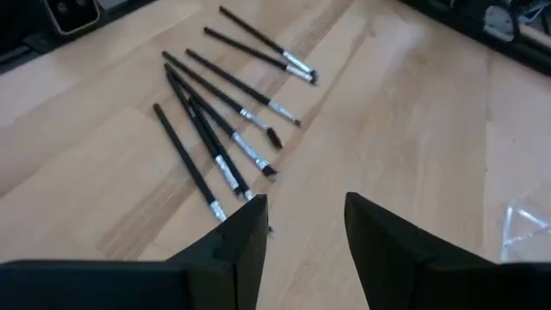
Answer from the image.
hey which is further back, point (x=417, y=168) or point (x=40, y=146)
point (x=417, y=168)
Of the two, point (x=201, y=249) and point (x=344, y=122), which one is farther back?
point (x=344, y=122)
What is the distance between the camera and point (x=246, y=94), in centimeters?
approximately 27.8 centimeters
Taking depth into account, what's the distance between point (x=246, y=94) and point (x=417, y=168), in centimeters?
approximately 18.6 centimeters
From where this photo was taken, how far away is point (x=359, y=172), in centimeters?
approximately 25.7 centimeters
